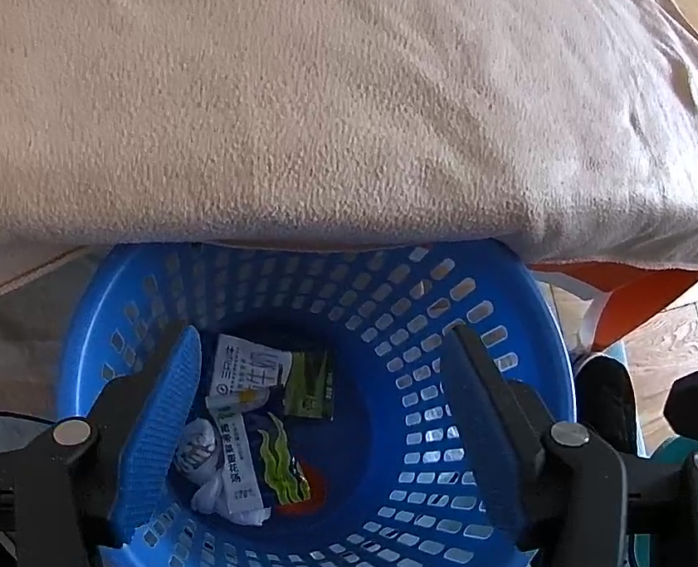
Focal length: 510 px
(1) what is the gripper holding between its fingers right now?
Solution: nothing, it's open and empty
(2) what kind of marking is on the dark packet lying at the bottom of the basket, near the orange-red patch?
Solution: wavy bright green stripes
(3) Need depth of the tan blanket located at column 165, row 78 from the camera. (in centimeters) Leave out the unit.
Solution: 17.8
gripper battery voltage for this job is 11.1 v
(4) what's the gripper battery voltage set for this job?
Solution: 11.1 v
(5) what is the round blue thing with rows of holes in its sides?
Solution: it's a plastic basket with some wrappers at the bottom.
